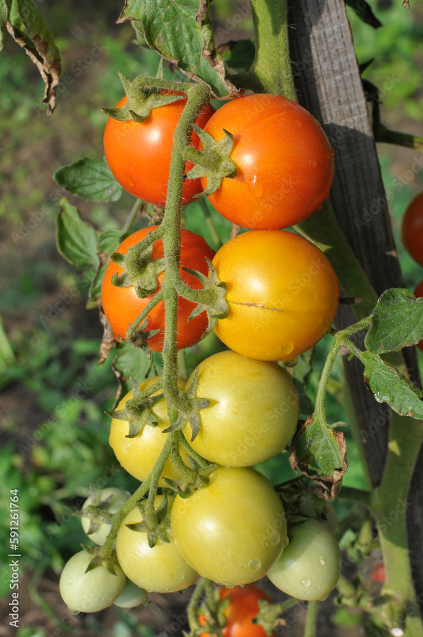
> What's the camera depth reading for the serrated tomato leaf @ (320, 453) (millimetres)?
287 millimetres
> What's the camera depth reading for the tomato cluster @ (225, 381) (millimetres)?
272 millimetres
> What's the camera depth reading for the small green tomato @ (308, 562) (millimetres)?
293 millimetres
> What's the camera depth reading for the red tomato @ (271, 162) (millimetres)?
267 millimetres
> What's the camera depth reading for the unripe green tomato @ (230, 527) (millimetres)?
263 millimetres
